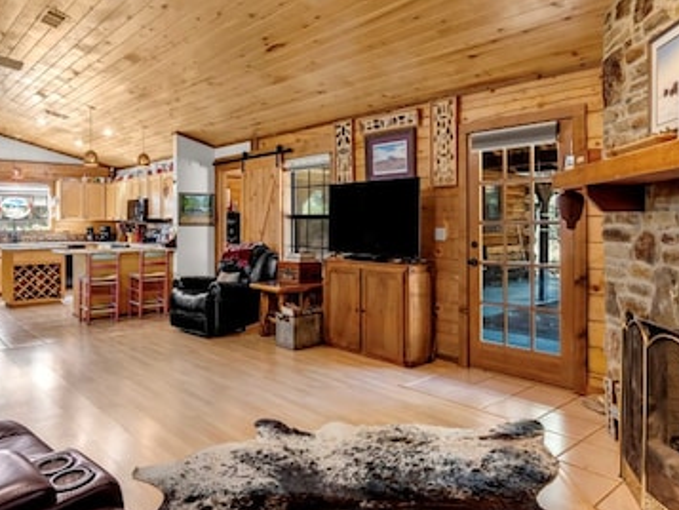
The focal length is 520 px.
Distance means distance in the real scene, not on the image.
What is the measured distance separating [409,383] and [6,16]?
14.5ft

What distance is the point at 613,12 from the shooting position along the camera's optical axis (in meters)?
2.96

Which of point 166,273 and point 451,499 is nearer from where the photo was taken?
point 451,499

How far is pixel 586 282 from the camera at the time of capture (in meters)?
3.88

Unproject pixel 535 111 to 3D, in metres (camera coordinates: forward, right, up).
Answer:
(3.97, 1.52, 1.12)

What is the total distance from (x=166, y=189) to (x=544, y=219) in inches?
248

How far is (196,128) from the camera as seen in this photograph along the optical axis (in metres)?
6.72

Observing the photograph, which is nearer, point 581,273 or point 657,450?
point 657,450

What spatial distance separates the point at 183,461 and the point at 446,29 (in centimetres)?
311

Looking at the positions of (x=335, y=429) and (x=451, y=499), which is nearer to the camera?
(x=451, y=499)

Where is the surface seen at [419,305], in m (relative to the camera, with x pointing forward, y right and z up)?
(4.64, 0.71, -0.43)

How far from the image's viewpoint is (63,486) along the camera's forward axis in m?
1.47

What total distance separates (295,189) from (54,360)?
10.3 ft

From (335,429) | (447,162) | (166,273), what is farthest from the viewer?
(166,273)

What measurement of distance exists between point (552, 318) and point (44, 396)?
3837 millimetres

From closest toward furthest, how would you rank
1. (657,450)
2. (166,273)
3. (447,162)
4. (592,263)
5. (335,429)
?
(657,450) < (335,429) < (592,263) < (447,162) < (166,273)

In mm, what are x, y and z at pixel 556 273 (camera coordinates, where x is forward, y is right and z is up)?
(4047, 1677, -127)

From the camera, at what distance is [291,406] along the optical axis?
3.63m

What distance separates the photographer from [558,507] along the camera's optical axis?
95.5 inches

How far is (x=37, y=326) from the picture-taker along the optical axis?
624 centimetres

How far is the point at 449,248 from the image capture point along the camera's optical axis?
4691mm

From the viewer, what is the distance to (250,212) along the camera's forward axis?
693cm

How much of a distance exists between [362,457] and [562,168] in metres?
2.56
